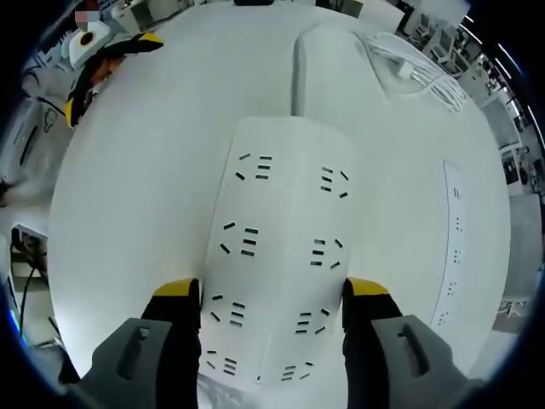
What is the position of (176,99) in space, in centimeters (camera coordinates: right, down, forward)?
(-10.6, -11.7, 15.7)

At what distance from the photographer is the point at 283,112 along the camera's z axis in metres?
0.157

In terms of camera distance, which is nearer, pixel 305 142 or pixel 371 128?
pixel 305 142

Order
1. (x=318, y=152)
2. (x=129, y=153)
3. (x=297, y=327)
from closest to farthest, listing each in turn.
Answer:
(x=297, y=327) → (x=318, y=152) → (x=129, y=153)

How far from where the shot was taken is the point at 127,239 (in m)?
0.128

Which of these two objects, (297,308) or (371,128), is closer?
(297,308)

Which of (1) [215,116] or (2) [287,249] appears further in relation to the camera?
(1) [215,116]

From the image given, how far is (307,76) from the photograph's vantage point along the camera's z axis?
0.167 meters

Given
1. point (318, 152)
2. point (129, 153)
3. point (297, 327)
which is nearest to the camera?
point (297, 327)

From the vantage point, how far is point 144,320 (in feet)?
0.179

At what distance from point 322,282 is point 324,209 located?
0.044m

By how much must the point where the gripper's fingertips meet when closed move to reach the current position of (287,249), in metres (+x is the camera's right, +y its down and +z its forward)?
(-0.002, -0.030, -0.030)

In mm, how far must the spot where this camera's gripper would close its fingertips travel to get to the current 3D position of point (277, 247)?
43

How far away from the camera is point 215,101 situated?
157 millimetres

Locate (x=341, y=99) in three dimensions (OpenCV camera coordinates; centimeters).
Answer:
(7.6, -11.2, 16.1)

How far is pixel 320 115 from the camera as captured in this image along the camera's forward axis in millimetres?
155

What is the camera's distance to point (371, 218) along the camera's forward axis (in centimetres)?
13.3

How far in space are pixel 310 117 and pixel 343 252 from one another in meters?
0.124

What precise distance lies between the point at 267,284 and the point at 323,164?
0.262ft

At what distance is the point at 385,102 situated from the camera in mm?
164

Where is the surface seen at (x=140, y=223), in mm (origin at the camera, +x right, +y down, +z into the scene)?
(-118, 19, 132)

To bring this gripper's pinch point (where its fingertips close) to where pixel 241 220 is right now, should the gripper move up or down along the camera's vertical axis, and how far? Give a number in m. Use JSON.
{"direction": "up", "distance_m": 0.045}

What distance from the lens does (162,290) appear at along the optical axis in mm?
82

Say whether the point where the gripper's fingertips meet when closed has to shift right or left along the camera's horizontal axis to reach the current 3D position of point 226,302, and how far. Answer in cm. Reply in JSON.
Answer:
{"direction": "left", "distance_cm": 3.7}

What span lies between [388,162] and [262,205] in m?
0.133

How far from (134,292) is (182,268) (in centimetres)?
6.6

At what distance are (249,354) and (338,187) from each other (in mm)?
121
